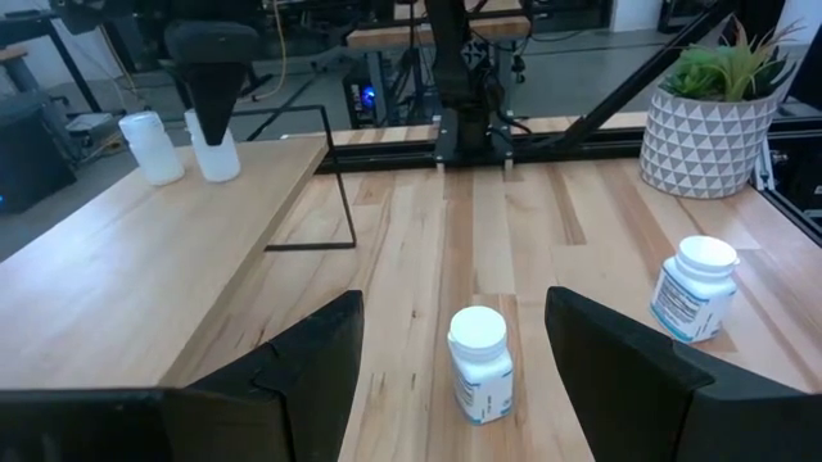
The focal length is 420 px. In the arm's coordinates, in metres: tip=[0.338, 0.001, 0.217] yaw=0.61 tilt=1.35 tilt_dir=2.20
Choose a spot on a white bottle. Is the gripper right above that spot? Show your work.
White bottle: pixel (478, 335)
Spot straight below the gripper: below the image
Gap right in the image: about 0.019 m
Gap up in the image: about 0.122 m
Image right, in the arm's axes = (cos(yaw), sin(yaw)) = (cos(0.61), sin(0.61)) = (0.820, 0.573)
Image up, in the arm's axes = (-sin(yaw), cos(yaw)) = (-0.573, 0.820)
Move = gap right * image right + gap up * image up = 0.019 * (0.820, 0.573) + 0.122 * (-0.573, 0.820) = (-0.054, 0.111) m
Target = tip + move = (0.338, 0.001) + (-0.054, 0.111) = (0.284, 0.112) m
Distance to move = sqrt((-0.054)^2 + 0.111^2) = 0.123 m
Lined up (within 0.02 m)? 0.123 >= 0.02, so no
